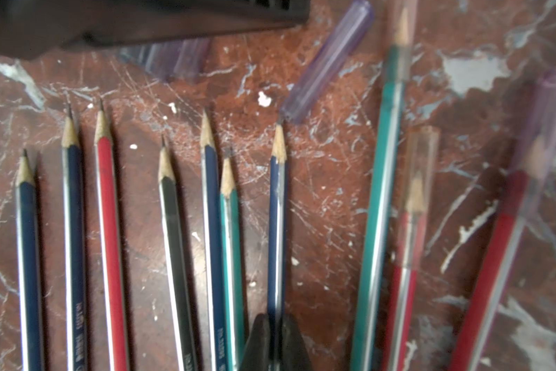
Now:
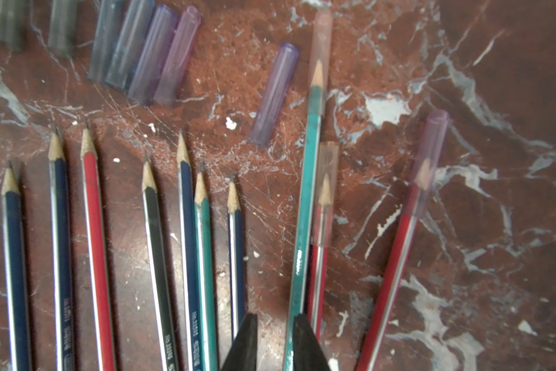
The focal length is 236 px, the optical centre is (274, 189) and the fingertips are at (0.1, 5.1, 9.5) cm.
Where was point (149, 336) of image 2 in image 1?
[167, 353]
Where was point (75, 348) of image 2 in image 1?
[89, 360]
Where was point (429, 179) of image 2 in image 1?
[545, 165]
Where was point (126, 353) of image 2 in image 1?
[142, 370]
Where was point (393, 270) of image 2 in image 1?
[487, 291]
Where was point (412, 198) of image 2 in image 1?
[516, 192]
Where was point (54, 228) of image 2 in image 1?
[67, 222]
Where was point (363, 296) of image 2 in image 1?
[438, 323]
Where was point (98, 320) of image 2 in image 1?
[111, 330]
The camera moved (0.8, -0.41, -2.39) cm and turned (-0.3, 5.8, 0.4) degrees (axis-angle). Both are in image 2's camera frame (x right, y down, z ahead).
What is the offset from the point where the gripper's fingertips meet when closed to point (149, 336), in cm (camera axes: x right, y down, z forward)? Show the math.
Same point in image 1: (167, 353)
Lens distortion: small
Corrected for the turn = (167, 353) rotated by (0.3, -5.8, -0.4) degrees = (138, 361)
Shift in y = 361 - 336 = 25 px
Pixels from centre = 361 - 189 = 172 px
Depth = (focal length · move down - pixels from centre · move ahead) / shift = (236 · (-0.41) - 172 · (-2.39)) / 25 = (-96.76 - (-411.08)) / 25 = 314.32 / 25 = 12.6 cm
Right of the camera ≈ -6.7 cm
Down from the camera ≈ 7.3 cm
From the fingertips = (right, down, depth) - fingertips = (-6.7, 7.3, 12.6) - (0.1, 5.1, 9.5) = (-6.8, 2.2, 3.1) cm
If I closed now, would that point be between the fingertips? no
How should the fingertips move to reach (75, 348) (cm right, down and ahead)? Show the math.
Same point in image 1: (89, 360)
Lens distortion: small
Corrected for the turn = (89, 360) rotated by (0.3, -5.8, -0.4) degrees = (49, 375)
Shift in y = 375 - 348 = 27 px
Pixels from centre = 375 - 189 = 186 px
Depth = (focal length · move down - pixels from centre · move ahead) / shift = (236 · (-0.41) - 186 · (-2.39)) / 27 = (-96.76 - (-444.54)) / 27 = 347.78 / 27 = 12.9 cm
Right of the camera ≈ -10.9 cm
Down from the camera ≈ 8.1 cm
From the fingertips = (right, down, depth) - fingertips = (-10.9, 8.1, 12.9) - (0.1, 5.1, 9.5) = (-11.0, 3.0, 3.4) cm
If I closed now, would that point be between the fingertips? no
